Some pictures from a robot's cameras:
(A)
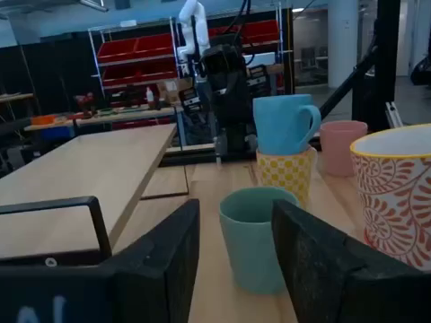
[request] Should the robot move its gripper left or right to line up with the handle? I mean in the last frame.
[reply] right
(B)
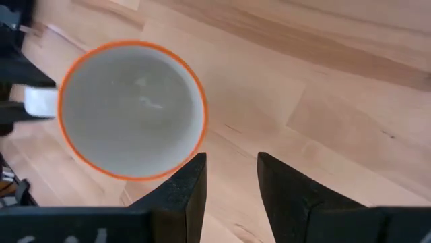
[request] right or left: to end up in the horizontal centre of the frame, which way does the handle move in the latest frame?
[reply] right
